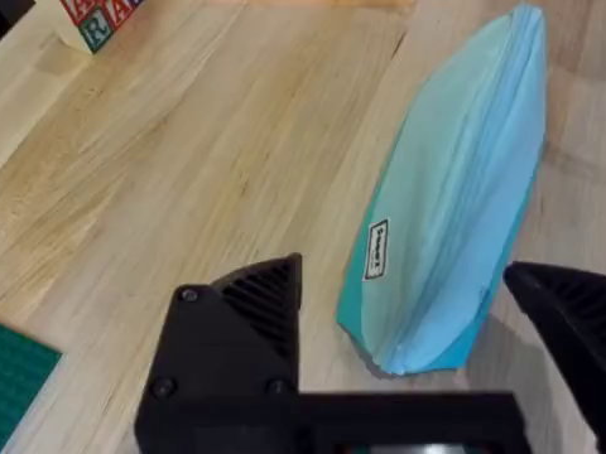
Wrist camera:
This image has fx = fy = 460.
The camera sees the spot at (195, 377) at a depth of 11.0 centimeters.
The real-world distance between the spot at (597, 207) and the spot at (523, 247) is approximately 6.0 centimeters.
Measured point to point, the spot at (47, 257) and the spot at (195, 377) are 23.9 centimeters apart.
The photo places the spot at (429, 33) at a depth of 37.3 centimeters.
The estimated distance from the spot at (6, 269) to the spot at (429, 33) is 35.5 centimeters.
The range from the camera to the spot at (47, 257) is 30.2 centimeters.
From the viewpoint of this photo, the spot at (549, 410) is 24.5 centimeters away.
